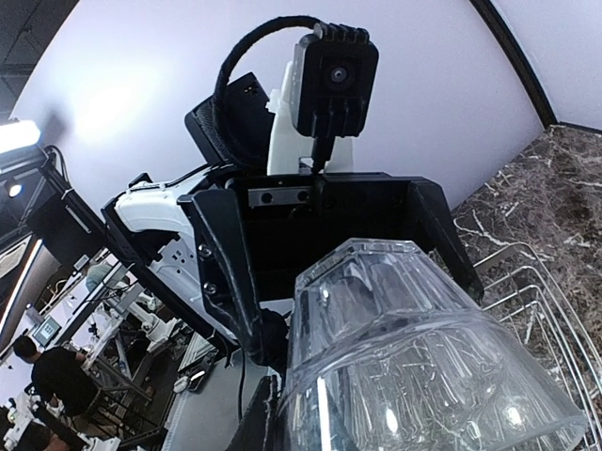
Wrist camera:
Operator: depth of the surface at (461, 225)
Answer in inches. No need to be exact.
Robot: 22 in
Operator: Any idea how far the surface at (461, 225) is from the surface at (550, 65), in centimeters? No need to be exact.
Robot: 39 cm
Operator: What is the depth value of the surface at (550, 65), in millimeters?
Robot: 445 mm
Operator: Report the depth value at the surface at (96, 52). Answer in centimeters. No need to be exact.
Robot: 55 cm
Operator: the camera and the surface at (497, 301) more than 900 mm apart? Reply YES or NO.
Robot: NO
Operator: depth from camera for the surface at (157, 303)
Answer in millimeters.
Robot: 1317 mm
